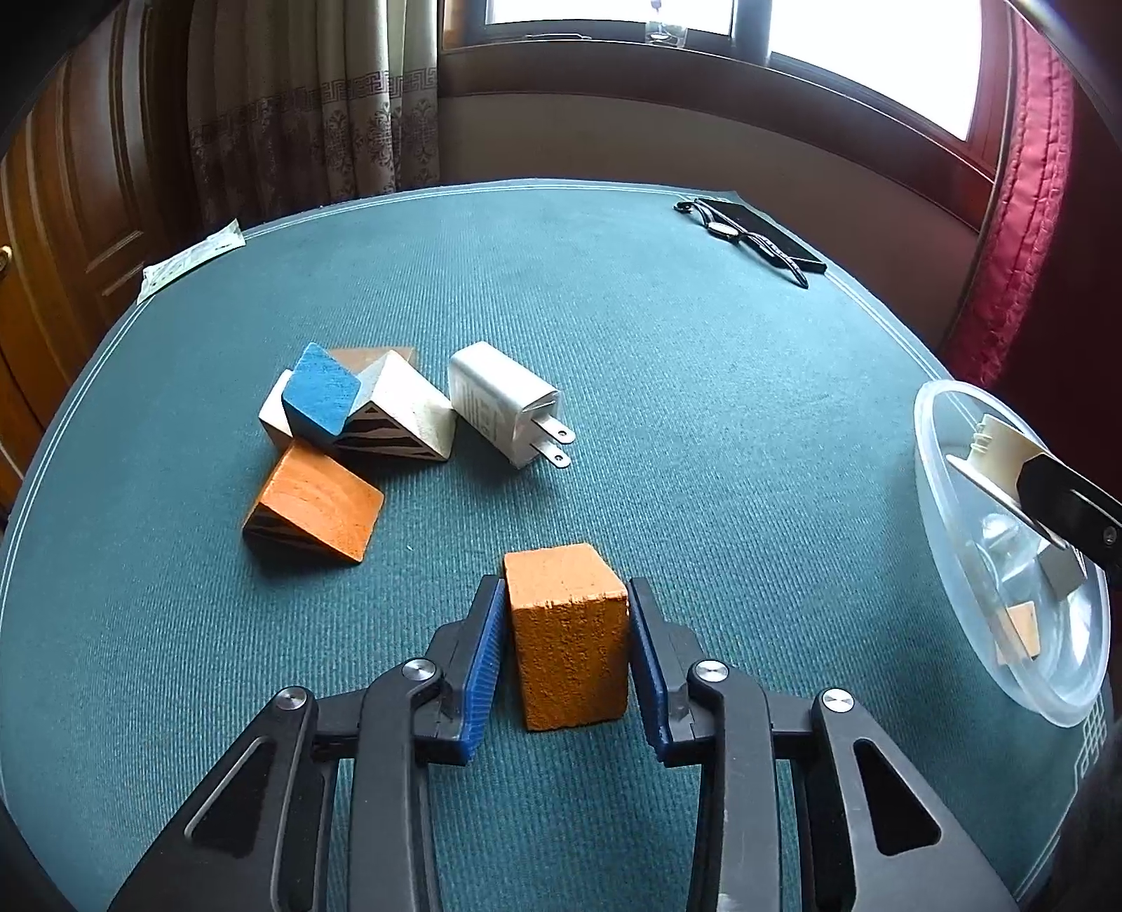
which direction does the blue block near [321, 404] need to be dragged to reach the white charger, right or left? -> Right.
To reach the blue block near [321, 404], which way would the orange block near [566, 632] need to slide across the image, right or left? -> Left.
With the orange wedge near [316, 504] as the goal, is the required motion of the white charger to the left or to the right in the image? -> Left.
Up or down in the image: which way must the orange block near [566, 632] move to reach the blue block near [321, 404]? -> Up.
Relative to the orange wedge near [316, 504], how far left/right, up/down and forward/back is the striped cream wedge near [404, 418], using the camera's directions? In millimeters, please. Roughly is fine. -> Right: 25 mm, up: 30 mm and forward: 20 mm.
